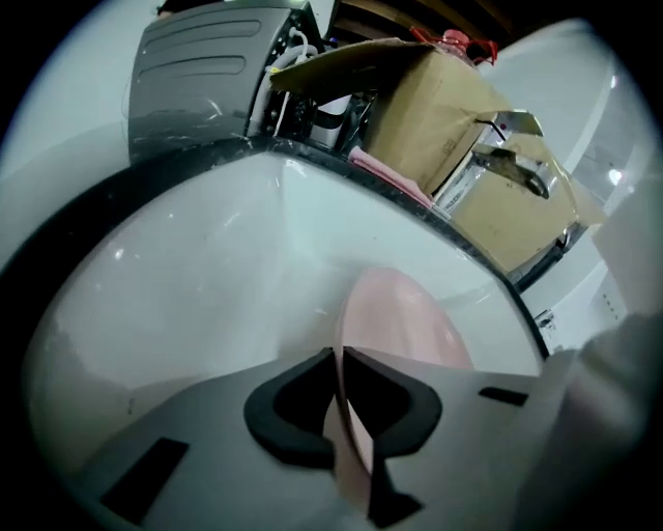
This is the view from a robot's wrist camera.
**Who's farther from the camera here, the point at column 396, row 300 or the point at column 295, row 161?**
Between the point at column 396, row 300 and the point at column 295, row 161, the more distant from the lens is the point at column 396, row 300.

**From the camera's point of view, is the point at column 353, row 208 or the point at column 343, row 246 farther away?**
When the point at column 343, row 246 and the point at column 353, row 208 are compared by camera distance, the farther is the point at column 343, row 246.

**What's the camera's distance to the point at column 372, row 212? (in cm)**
The distance between the camera and the point at column 372, row 212 comes out to 16.3 cm.

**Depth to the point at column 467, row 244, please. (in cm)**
The camera sees the point at column 467, row 244 at a depth of 18.0 cm.

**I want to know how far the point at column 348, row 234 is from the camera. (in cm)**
From the lens, the point at column 348, row 234 is about 18.3 cm away.

